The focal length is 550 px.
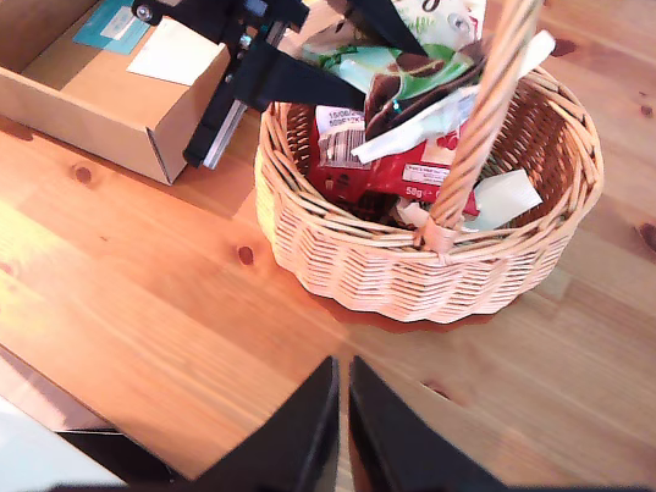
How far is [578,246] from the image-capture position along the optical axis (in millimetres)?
446

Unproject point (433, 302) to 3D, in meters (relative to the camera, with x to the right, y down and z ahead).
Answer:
(0.067, 0.036, 0.349)

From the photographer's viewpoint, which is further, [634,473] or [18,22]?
[18,22]

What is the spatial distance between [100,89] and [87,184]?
0.349ft

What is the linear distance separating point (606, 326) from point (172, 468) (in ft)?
1.058

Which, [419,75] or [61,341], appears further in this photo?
[61,341]

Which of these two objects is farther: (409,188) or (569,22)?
(569,22)

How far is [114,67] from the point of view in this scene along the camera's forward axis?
1.729 ft

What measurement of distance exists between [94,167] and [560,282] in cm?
39.0

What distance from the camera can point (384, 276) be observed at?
32.4cm

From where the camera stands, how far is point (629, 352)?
401 mm

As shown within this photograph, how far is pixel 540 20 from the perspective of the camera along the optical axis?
59.1 cm

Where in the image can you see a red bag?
(362,170)

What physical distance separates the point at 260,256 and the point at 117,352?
123mm

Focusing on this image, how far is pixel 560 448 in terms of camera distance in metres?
0.364

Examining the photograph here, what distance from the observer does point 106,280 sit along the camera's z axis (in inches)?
16.41

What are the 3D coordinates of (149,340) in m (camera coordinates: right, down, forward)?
(-0.127, 0.067, 0.394)

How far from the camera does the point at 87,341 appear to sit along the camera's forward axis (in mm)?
392

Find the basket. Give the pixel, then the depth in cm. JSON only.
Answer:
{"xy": [424, 266], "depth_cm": 30.8}
